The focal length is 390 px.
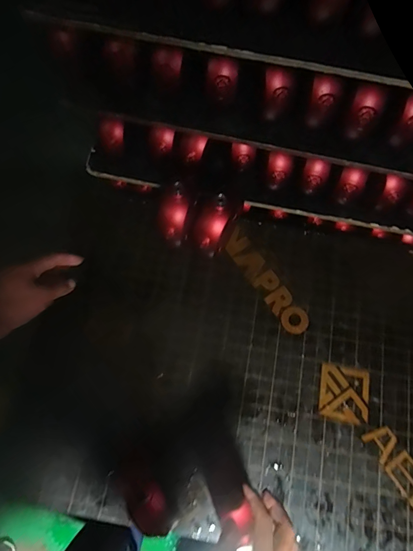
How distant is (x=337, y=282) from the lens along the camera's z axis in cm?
80.9

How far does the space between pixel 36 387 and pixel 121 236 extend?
0.362 meters

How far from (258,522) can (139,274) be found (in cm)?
50.4

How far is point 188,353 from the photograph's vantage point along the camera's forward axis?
74.6 cm

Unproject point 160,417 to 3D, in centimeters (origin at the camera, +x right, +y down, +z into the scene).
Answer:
(-8.3, 25.7, 70.5)

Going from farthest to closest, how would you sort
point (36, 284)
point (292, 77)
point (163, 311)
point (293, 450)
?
point (163, 311), point (293, 450), point (292, 77), point (36, 284)

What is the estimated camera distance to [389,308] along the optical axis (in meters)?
0.792

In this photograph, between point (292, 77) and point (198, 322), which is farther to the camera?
point (198, 322)

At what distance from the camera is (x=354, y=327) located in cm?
77.8

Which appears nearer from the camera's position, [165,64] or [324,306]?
[165,64]

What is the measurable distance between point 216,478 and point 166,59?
2.290 ft

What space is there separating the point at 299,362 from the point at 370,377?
0.447 ft

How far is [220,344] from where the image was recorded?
0.754 meters

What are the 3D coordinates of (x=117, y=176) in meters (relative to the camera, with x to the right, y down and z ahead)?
(-0.198, -0.220, 0.865)

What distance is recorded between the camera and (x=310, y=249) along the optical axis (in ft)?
2.718

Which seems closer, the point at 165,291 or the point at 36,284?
the point at 36,284

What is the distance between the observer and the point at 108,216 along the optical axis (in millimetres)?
849

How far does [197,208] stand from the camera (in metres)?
0.734

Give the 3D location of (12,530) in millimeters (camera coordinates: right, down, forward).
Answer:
(-492, 647, 987)

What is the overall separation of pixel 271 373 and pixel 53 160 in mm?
1156

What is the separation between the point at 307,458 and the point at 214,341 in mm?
264

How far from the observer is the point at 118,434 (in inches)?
27.46

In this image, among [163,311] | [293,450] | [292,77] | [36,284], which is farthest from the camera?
[163,311]
